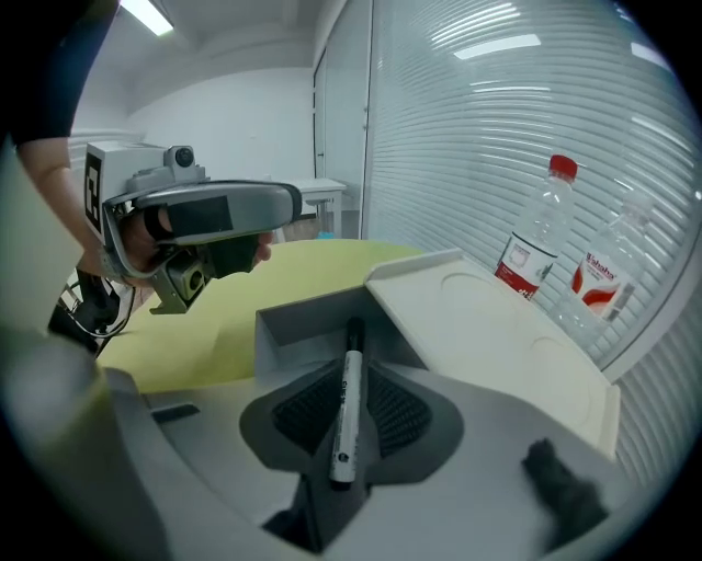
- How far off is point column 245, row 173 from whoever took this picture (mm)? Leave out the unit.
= 1946
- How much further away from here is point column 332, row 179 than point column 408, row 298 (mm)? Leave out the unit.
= 1273
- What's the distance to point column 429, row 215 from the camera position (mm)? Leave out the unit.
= 493
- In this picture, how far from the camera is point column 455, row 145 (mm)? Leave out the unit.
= 319
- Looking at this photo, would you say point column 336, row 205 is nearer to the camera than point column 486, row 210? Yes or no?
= no
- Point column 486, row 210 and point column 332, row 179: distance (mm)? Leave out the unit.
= 1433
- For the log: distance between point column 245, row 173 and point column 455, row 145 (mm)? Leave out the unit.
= 2748
